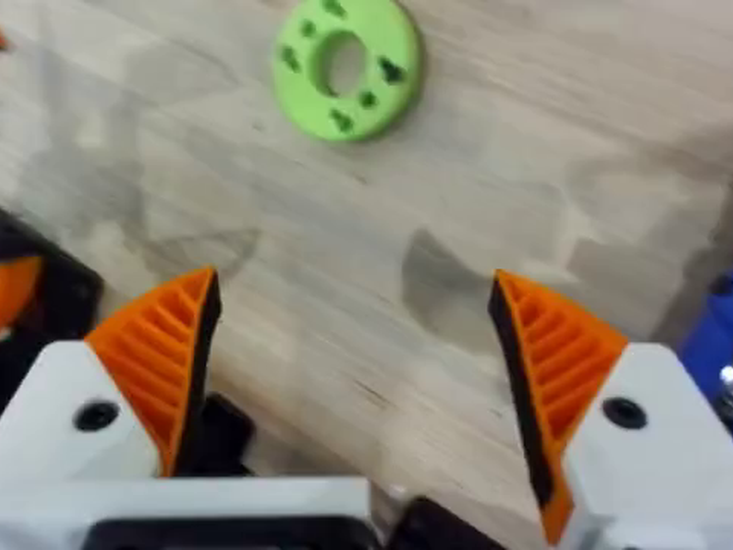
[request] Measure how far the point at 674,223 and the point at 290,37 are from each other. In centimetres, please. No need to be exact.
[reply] Roughly 23 cm
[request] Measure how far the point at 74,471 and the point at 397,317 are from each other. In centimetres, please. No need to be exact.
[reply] Roughly 26 cm
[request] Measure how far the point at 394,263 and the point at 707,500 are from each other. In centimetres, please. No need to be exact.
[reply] Roughly 25 cm
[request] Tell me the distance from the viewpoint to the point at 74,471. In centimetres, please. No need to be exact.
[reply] Roughly 11 cm
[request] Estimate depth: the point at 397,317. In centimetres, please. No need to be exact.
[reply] Roughly 35 cm
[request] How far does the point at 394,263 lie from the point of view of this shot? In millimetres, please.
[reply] Roughly 348 mm
